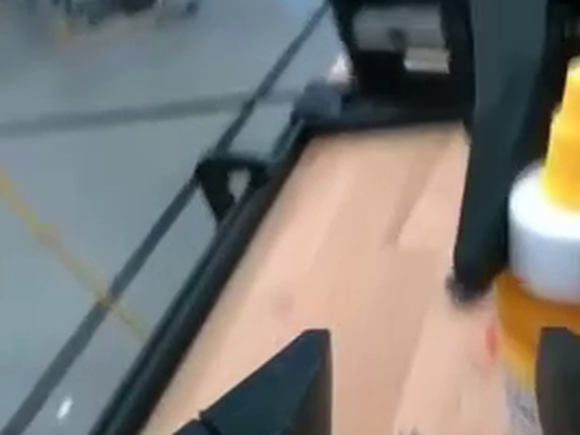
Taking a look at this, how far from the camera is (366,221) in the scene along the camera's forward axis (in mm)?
526

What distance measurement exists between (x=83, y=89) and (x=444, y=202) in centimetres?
347.0

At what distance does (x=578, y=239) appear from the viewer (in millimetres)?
112

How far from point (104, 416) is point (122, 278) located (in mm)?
1711

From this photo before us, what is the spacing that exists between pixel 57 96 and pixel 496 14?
3.87 meters

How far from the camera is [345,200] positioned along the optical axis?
0.56m

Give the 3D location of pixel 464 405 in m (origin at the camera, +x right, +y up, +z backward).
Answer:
(0.093, -0.100, -0.363)

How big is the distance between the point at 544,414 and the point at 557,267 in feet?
0.10

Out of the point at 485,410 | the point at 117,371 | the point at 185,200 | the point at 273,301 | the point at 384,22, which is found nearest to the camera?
the point at 384,22

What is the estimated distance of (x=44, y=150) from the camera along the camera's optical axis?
3226mm

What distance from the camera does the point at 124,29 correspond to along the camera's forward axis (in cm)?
436.8

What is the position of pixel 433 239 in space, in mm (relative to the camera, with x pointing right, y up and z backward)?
(101, -15, -482)

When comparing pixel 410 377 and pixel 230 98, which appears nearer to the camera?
pixel 410 377

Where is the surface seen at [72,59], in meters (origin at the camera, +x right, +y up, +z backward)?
(-1.232, 0.904, -4.182)

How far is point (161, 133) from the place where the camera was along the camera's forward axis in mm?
2993

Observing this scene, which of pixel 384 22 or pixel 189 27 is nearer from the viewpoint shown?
pixel 384 22

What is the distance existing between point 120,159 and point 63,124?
2.133ft

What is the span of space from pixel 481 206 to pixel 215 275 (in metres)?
0.40

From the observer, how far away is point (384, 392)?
390 mm

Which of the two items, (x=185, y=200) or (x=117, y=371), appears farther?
(x=185, y=200)

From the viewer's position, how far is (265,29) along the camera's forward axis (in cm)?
361.2

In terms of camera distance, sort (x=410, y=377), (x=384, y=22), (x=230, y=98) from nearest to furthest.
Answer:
(x=384, y=22)
(x=410, y=377)
(x=230, y=98)

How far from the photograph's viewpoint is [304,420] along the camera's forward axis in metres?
0.08
